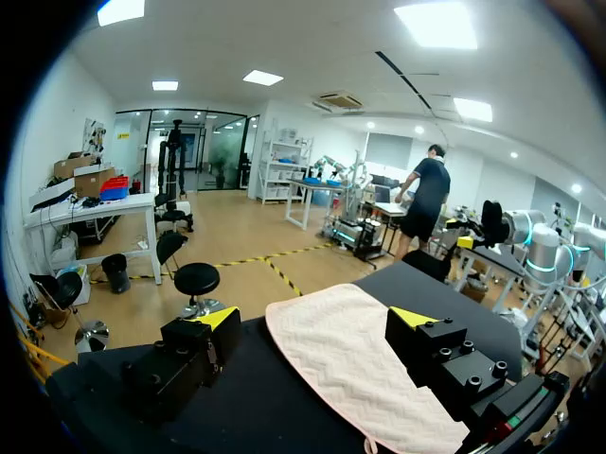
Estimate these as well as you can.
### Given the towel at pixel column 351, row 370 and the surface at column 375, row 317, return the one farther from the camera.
the surface at column 375, row 317

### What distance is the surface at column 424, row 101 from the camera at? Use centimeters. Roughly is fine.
210 centimetres

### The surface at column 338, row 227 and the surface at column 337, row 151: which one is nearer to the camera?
the surface at column 338, row 227

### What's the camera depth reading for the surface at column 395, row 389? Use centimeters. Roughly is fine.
27 centimetres

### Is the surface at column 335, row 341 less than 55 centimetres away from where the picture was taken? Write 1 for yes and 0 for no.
1

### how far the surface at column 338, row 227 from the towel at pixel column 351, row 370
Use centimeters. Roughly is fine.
244 centimetres

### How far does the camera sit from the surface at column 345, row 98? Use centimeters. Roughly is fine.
272 centimetres

